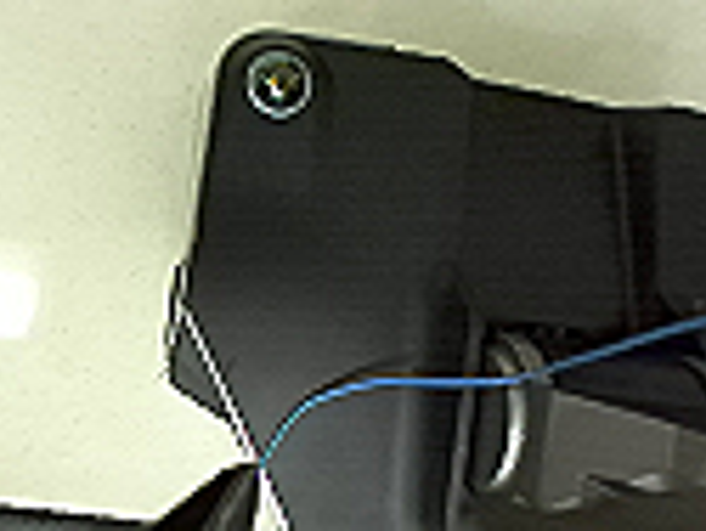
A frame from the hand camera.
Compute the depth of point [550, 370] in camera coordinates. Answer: Roughly 0.344 m
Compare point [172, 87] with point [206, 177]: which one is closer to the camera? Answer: Point [206, 177]
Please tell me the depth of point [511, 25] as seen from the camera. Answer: Roughly 0.796 m
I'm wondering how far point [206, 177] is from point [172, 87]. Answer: Roughly 0.377 m
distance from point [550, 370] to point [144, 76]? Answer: Roughly 0.654 m
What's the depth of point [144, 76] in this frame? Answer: Roughly 0.710 m
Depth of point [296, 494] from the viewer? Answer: Roughly 0.392 m
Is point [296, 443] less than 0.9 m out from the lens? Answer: Yes
